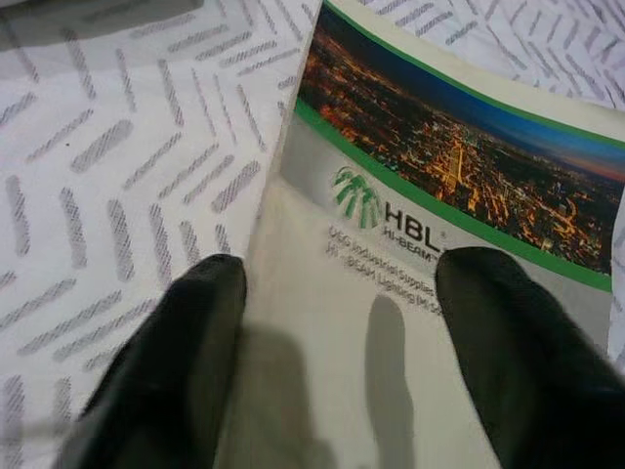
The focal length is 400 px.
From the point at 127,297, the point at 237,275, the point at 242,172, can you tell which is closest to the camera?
the point at 237,275

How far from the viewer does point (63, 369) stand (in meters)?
0.12

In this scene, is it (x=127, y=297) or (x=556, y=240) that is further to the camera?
(x=556, y=240)

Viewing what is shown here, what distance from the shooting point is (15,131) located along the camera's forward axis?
5.60 inches

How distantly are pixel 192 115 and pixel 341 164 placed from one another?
0.211 feet

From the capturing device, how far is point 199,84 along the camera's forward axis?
0.548 ft

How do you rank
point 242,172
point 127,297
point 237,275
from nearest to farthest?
point 237,275 → point 127,297 → point 242,172

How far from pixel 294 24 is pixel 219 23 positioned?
35 mm

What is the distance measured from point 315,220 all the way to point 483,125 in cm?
10.9

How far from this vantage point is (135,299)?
0.439ft

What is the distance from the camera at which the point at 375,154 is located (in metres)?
0.17

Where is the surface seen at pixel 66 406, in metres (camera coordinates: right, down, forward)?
(-0.074, 0.052, 0.118)

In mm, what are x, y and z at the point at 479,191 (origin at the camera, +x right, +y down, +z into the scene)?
(77, -20, 183)

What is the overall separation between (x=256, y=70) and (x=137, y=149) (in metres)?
0.06

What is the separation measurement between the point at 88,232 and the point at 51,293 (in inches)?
0.92

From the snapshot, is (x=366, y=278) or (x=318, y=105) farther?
(x=318, y=105)

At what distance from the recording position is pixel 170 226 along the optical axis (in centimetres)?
14.6

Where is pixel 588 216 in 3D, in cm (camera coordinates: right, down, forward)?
(13.7, -0.8, 19.5)

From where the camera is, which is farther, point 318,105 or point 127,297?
point 318,105

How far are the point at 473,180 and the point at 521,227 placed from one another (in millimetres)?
31

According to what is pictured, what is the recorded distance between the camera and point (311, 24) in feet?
0.62

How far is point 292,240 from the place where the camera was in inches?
5.70

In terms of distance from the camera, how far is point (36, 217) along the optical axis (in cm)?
13.5
